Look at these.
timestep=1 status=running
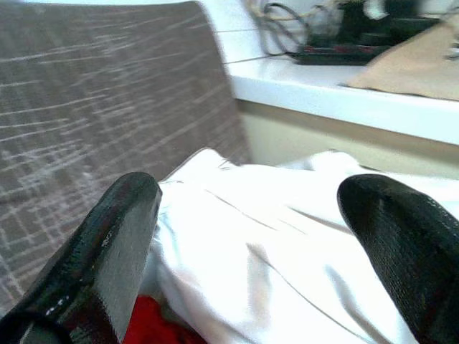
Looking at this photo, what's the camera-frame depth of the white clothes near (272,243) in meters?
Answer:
0.211 m.
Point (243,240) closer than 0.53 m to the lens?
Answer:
Yes.
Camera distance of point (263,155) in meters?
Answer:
0.450 m.
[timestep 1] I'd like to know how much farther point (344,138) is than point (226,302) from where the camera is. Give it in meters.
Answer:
0.160 m.
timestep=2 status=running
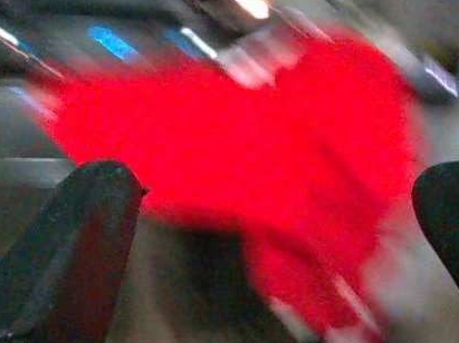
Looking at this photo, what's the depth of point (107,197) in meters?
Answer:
0.084 m.
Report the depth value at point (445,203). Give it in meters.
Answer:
0.090 m.
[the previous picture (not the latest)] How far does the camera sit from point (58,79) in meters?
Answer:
0.268 m.
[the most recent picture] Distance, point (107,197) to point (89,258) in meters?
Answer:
0.014 m.
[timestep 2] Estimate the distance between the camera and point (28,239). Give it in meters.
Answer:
0.071 m.
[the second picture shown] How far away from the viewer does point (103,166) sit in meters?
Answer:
0.096 m.
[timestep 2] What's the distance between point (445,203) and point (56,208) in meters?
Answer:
0.074 m.
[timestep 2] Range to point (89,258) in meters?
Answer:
0.073 m.
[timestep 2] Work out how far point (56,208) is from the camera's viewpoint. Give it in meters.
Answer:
0.077 m.
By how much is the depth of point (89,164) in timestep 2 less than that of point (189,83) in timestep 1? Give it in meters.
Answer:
0.268 m.
